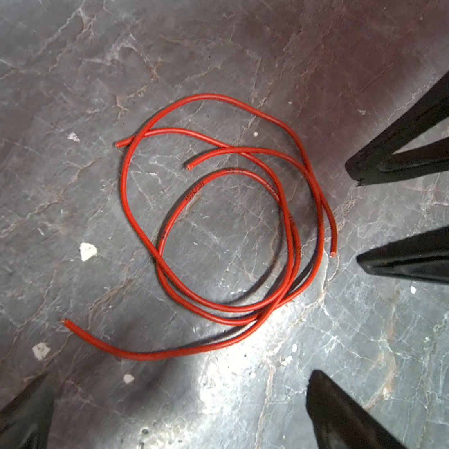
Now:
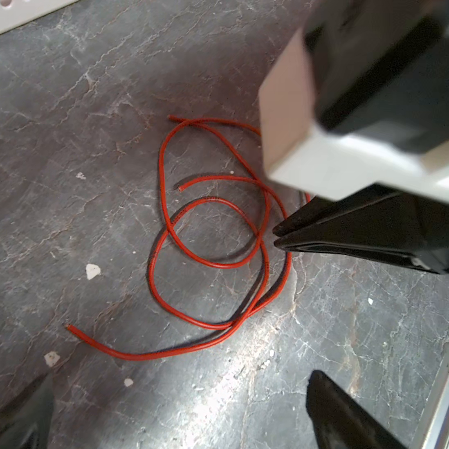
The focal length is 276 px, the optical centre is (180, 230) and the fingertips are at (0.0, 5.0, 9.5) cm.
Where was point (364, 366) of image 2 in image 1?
[400, 364]
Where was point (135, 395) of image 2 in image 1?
[135, 392]
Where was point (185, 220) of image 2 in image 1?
[198, 192]
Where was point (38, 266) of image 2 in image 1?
[24, 244]
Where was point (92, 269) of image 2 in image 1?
[87, 249]
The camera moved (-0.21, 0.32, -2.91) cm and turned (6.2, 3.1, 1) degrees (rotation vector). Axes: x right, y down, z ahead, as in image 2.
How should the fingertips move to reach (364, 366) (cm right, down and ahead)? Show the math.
Match in image 1: (400, 364)
Lens distortion: small
Corrected for the turn = (400, 364) rotated by (-6.2, -3.1, -1) degrees = (391, 392)
Parallax in x = 391 - 364 = 27 px
Pixels from centre = 391 - 180 = 211 px
Depth = (focal length * move right - pixels from centre * move ahead) / parallax = (276 * (-0.21) - 211 * (-2.91)) / 27 = (-57.96 - (-614.01)) / 27 = 556.05 / 27 = 20.6 cm
Right of the camera ~ 13.7 cm
Down from the camera ~ 9.5 cm
Offset = (right, down, depth) - fingertips = (13.7, 9.5, 20.6) - (0.0, 5.0, 9.5) = (13.7, 4.5, 11.1) cm
If I closed now, would that point be between the fingertips? no
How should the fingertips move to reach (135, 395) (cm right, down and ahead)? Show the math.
Match in image 1: (135, 392)
Lens distortion: small
Corrected for the turn = (135, 392) rotated by (-6.2, -3.1, -1) degrees = (119, 438)
Parallax in y = 438 - 395 = 43 px
Pixels from centre = 438 - 230 = 208 px
Depth = (focal length * move down - pixels from centre * move ahead) / parallax = (276 * 0.32 - 208 * (-2.91)) / 43 = (88.32 - (-605.28)) / 43 = 693.6 / 43 = 16.1 cm
Right of the camera ~ -2.7 cm
Down from the camera ~ 9.0 cm
Offset = (right, down, depth) - fingertips = (-2.7, 9.0, 16.1) - (0.0, 5.0, 9.5) = (-2.7, 4.0, 6.6) cm
If I closed now, would that point be between the fingertips? no
